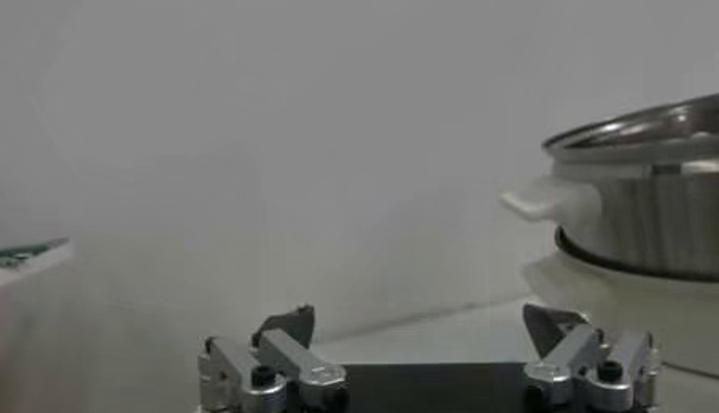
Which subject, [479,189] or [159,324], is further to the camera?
[159,324]

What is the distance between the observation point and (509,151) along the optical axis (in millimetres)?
658

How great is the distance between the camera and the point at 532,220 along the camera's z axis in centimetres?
30.5

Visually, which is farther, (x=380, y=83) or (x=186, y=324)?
(x=186, y=324)

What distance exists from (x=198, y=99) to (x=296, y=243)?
0.741ft

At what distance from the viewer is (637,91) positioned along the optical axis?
2.071 feet

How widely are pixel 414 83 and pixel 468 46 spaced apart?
81 mm

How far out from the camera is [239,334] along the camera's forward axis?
2.384ft

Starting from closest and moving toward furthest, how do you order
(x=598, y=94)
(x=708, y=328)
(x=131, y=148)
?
1. (x=708, y=328)
2. (x=598, y=94)
3. (x=131, y=148)

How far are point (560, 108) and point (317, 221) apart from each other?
34.5 cm

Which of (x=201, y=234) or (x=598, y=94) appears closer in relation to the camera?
(x=598, y=94)

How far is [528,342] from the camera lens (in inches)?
21.93

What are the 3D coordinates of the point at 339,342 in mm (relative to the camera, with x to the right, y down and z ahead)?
(-25, 177, 689)

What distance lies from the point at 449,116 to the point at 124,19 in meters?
0.432

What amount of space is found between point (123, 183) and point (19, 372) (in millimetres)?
313

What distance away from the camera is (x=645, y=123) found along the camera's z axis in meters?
0.436

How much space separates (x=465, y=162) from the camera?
66.6 cm

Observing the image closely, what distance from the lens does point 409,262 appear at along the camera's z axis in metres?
0.693

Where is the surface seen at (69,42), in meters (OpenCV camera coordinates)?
(-0.372, -0.212, 0.687)

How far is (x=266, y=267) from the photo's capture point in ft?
2.328

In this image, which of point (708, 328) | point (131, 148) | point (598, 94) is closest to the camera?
point (708, 328)

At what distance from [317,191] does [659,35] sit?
474 millimetres

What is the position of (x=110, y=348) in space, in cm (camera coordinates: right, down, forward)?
(-34.2, 19.6, 74.6)
